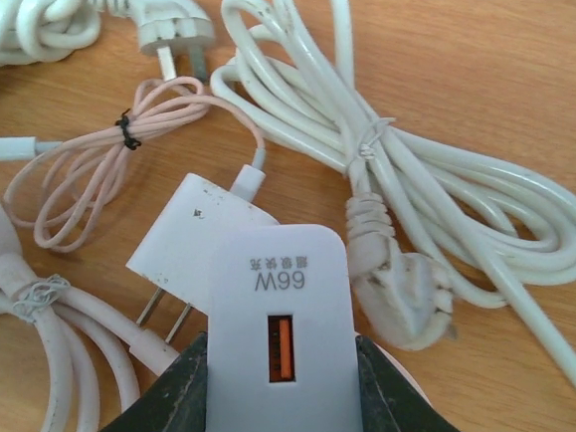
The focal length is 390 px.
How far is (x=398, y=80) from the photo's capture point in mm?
192

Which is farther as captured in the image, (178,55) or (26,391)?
(178,55)

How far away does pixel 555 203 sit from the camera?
0.507 ft

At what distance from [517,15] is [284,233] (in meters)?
0.21

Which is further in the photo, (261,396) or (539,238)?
(539,238)

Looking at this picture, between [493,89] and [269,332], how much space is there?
0.584 feet

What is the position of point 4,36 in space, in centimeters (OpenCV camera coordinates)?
(-11.6, -7.4, 15.8)

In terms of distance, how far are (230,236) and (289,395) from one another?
0.03m

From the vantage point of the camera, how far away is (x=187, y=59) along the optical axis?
187 millimetres

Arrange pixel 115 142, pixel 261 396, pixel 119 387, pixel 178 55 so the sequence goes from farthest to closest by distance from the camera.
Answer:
pixel 178 55 → pixel 115 142 → pixel 119 387 → pixel 261 396

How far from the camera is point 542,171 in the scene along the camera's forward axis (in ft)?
0.58

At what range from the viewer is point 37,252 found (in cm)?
16.1

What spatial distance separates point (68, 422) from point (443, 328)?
0.449 feet

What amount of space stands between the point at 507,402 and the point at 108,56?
235mm

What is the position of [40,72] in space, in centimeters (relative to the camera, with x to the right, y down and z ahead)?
(-12.3, -7.1, 19.0)

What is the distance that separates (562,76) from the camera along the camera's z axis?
0.20 metres

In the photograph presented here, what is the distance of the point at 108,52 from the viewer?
0.19 metres

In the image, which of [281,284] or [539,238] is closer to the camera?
[281,284]

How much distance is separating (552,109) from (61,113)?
236mm

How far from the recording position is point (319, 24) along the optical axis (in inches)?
7.98

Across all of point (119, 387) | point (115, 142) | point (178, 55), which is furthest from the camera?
point (178, 55)

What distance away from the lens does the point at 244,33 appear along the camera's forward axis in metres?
0.16

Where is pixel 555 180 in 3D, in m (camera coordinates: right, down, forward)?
(0.121, -0.016, 0.176)
